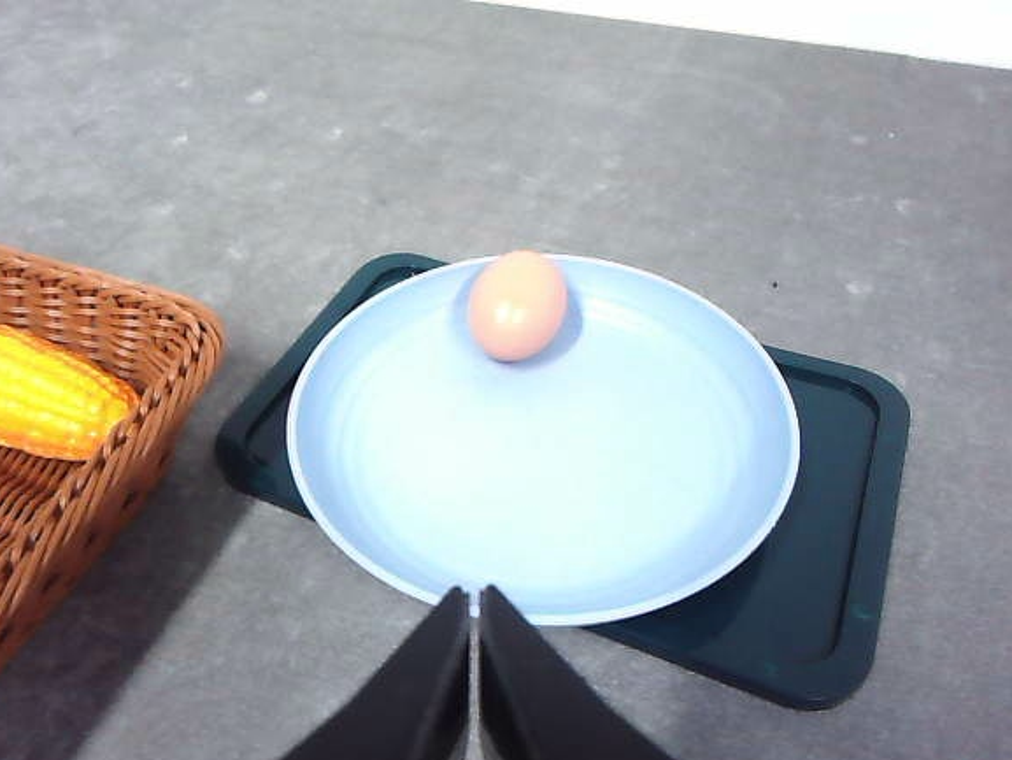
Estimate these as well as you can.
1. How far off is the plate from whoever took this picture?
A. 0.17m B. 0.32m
B
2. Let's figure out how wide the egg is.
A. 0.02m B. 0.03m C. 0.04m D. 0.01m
C
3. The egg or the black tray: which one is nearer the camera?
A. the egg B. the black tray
B
